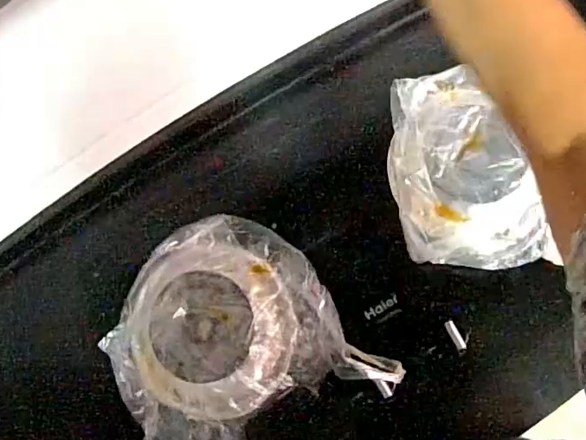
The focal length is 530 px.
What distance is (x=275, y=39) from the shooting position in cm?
66.8

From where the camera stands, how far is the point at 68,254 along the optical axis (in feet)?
2.562

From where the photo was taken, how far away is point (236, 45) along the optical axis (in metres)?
0.659

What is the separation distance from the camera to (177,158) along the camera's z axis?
75.3cm

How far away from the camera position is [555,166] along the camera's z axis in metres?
0.249

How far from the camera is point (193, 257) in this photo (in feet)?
2.234

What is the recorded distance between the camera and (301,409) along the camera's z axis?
0.662m

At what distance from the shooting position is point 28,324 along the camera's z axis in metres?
0.808
